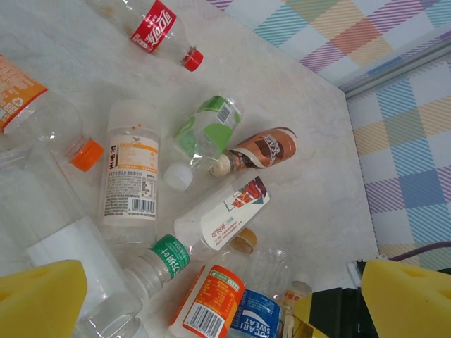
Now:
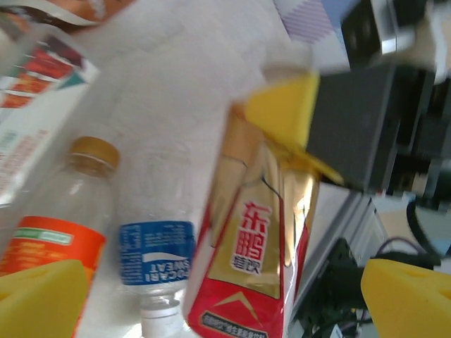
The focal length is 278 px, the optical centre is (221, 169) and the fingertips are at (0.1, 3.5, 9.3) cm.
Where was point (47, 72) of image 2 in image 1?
[252, 193]
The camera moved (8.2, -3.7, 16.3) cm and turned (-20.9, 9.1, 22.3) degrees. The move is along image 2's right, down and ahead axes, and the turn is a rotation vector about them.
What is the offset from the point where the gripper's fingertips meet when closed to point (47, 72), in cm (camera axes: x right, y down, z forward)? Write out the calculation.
Match in image 1: (252, 193)
Lens distortion: small
With the camera's turn undone = (252, 193) rotated by (20.9, -9.1, -22.3) degrees = (195, 87)
Disparity in x = 195 - 47 = 148 px
Pixels from centre = 195 - 221 = -26 px
Depth = (focal length · move right - pixels from centre · move ahead) / disparity = (278 · 8.2 - (-26) · 16.3) / 148 = (2279.6 - (-423.8)) / 148 = 2703.4 / 148 = 18.3 cm
Right of the camera ≈ -11.7 cm
Down from the camera ≈ -6.5 cm
From the fingertips = (right, down, depth) - fingertips = (-11.7, -6.5, 18.3) - (0.1, 3.5, 9.3) = (-11.8, -10.0, 9.0) cm
Between the fingers? no
